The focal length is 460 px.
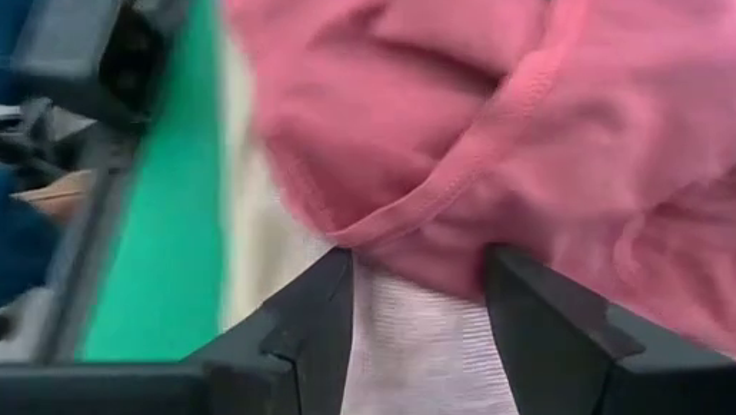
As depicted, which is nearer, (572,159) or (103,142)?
(572,159)

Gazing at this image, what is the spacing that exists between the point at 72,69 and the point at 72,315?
0.103 m

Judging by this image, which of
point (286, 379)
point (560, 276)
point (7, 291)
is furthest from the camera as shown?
point (7, 291)

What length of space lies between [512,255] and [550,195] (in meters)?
0.016

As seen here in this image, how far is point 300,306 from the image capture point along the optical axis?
0.076 m

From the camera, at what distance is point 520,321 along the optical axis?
0.085 m

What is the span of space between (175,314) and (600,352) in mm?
180

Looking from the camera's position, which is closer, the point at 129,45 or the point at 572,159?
the point at 572,159

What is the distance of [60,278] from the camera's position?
0.201 m

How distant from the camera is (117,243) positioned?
206 millimetres

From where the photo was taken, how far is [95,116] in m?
0.192

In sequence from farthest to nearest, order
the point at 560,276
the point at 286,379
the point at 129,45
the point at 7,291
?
the point at 7,291
the point at 129,45
the point at 560,276
the point at 286,379

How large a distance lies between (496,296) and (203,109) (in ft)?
0.573

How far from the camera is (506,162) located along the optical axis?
10.0 cm

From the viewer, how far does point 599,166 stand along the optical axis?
10.2 centimetres

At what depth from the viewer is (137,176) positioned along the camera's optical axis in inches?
8.35

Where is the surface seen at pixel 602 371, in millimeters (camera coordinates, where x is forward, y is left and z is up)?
(62, -31, -22)

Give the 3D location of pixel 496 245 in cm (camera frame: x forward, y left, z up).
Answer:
(10.8, -3.0, -0.9)

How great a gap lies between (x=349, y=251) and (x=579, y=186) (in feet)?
0.174

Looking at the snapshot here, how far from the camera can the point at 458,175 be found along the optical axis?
0.099 meters

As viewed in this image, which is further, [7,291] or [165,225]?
[7,291]

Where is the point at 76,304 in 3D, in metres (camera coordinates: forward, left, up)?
(0.200, 0.126, -0.042)

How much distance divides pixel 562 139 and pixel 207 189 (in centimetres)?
16.0
